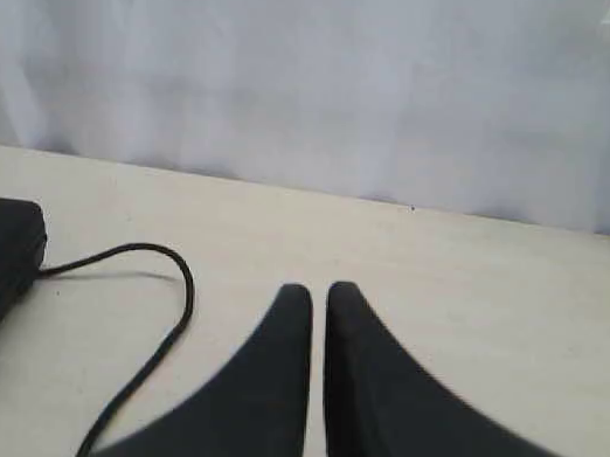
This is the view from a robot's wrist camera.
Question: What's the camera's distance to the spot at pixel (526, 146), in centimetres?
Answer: Roughly 69.5 cm

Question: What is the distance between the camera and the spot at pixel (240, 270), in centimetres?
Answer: Roughly 54.2 cm

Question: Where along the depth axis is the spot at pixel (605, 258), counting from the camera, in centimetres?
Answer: Roughly 68.8 cm

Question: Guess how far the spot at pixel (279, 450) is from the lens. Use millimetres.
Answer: Roughly 60 mm

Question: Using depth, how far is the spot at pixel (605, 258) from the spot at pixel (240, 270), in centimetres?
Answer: Roughly 43.9 cm

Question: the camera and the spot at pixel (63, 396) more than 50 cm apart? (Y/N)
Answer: N

